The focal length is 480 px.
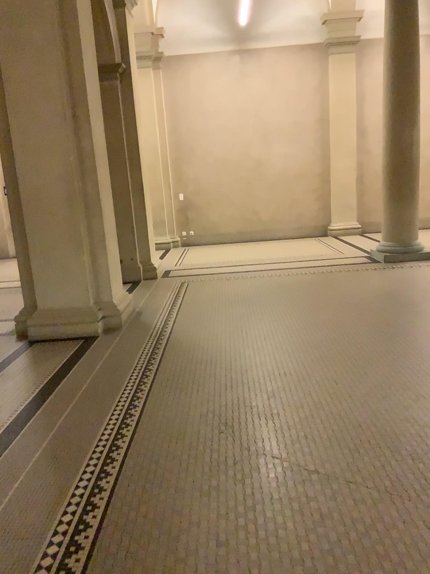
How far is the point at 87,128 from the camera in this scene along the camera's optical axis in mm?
4652

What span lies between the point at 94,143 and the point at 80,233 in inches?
35.2

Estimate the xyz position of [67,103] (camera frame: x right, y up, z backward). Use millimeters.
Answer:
(-1397, 1687, -4535)

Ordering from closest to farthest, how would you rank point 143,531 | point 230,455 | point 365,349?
point 143,531
point 230,455
point 365,349

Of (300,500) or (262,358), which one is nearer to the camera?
(300,500)

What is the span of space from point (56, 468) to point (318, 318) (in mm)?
2941

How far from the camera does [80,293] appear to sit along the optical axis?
4855mm

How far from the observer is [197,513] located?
2.04m

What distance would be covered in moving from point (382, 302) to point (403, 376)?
1793 mm

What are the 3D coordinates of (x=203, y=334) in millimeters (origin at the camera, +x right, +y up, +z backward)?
(-95, -497, -4438)

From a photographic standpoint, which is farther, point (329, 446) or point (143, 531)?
point (329, 446)

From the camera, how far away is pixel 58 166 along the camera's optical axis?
4586 mm

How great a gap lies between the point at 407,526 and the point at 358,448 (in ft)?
1.82

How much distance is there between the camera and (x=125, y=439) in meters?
2.69

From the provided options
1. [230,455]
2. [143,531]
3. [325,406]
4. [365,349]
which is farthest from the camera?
[365,349]

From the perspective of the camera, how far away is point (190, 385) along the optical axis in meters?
3.35

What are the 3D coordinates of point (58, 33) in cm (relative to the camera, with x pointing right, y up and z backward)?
(-144, 229, -441)

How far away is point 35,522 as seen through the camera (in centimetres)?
206

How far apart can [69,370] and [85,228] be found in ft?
5.23

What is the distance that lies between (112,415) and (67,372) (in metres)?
0.95

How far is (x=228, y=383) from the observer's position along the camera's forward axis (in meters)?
3.35

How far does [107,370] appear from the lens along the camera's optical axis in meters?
3.74

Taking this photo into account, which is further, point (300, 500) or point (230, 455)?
point (230, 455)
